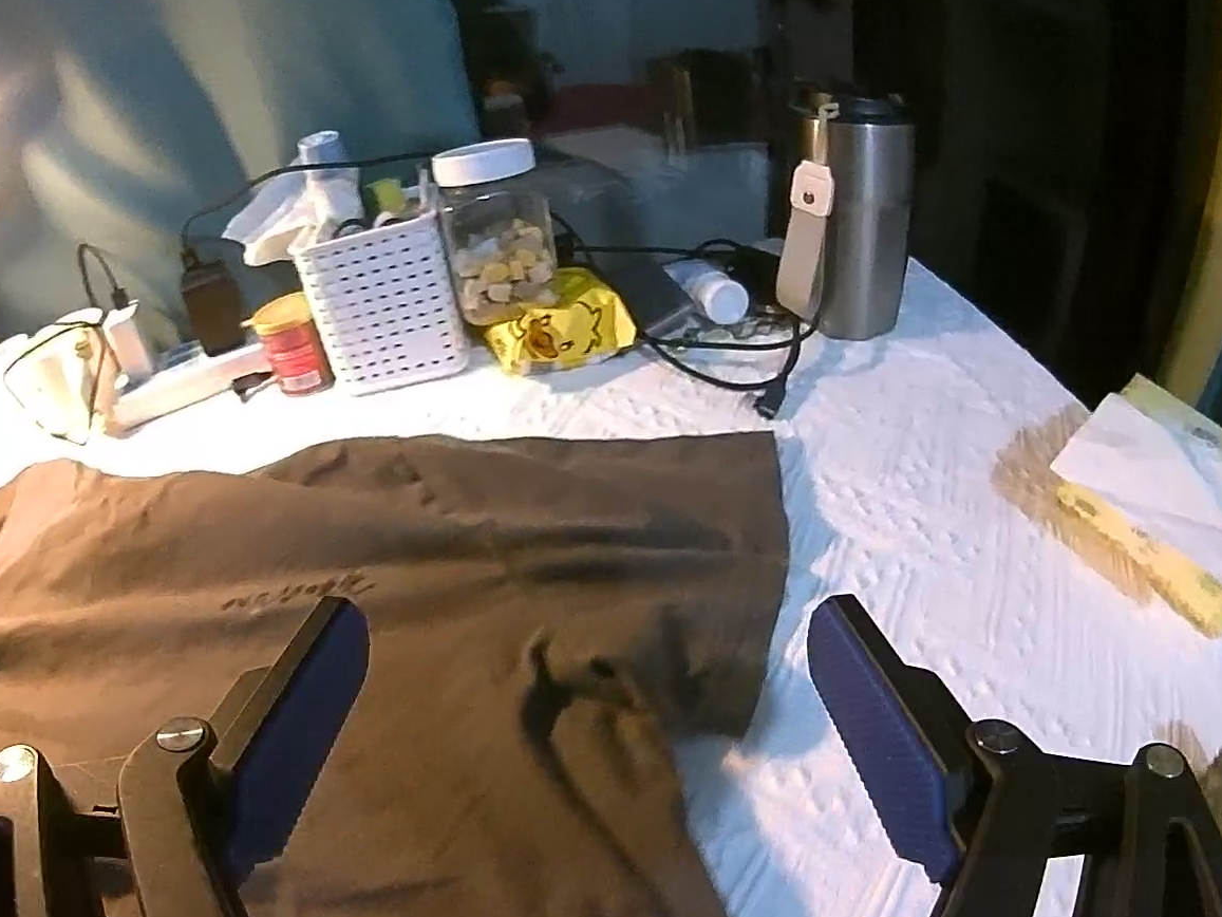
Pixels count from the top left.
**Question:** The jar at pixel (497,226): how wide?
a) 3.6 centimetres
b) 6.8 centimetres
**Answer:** b)

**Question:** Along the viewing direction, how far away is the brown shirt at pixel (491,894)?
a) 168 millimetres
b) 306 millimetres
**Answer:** a)

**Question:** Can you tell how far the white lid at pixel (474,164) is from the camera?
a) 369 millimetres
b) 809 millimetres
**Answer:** a)

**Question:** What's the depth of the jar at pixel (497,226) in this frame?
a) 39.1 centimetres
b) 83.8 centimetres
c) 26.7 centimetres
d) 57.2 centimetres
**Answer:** a)

